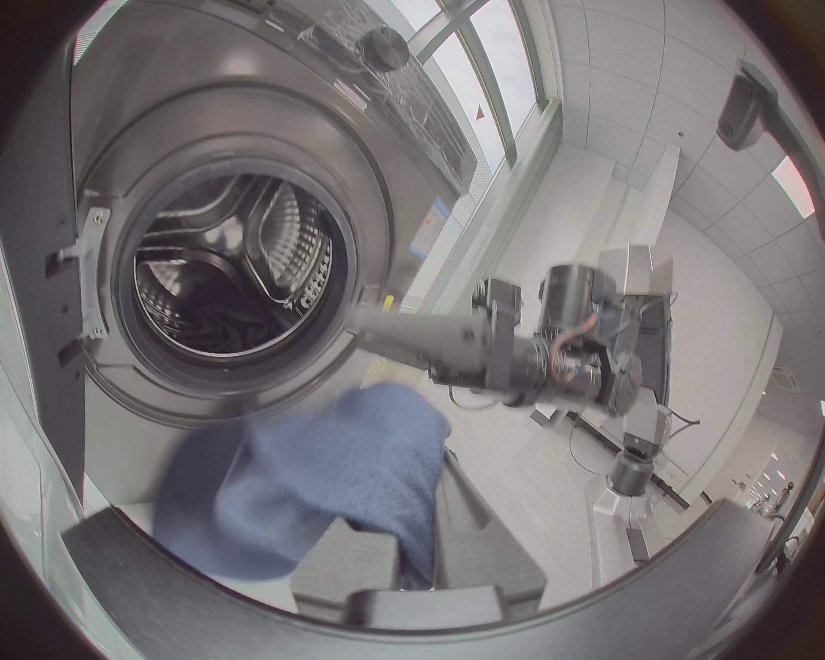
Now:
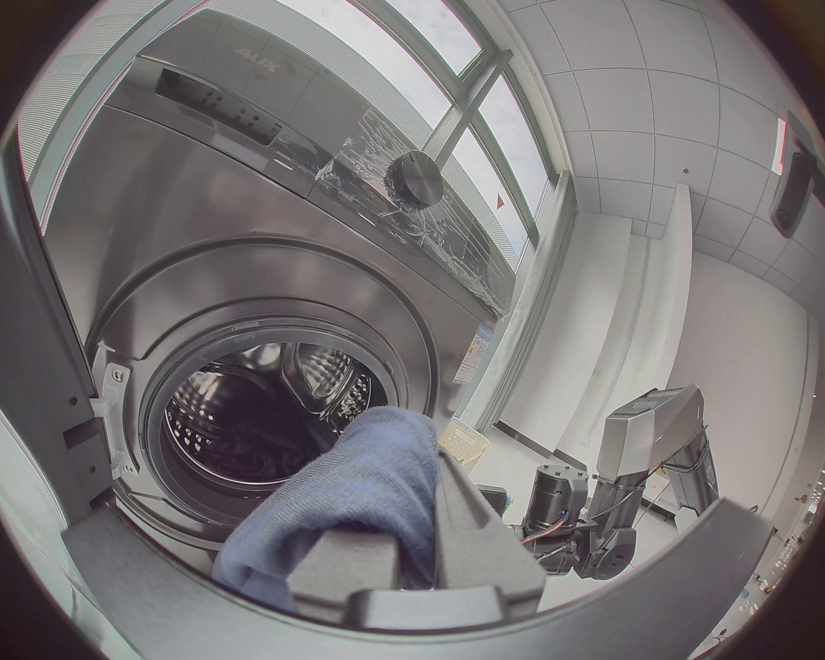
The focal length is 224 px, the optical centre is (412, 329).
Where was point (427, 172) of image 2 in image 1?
[396, 43]
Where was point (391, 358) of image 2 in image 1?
[351, 208]
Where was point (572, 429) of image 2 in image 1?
hidden
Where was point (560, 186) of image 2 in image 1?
[547, 112]
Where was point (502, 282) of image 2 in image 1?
[462, 159]
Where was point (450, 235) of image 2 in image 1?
[413, 100]
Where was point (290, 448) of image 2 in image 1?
[255, 323]
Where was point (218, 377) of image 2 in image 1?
[181, 265]
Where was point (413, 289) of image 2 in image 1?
[375, 142]
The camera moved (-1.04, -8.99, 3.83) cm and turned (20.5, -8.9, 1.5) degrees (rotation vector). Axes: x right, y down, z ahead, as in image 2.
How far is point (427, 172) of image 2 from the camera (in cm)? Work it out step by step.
Match in image 1: (396, 43)
Lens distortion: too large to triangulate
Depth ≈ 19.9 cm
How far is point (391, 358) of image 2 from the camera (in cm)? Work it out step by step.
Match in image 1: (351, 208)
Lens distortion: too large to triangulate
Depth ≈ 28.0 cm
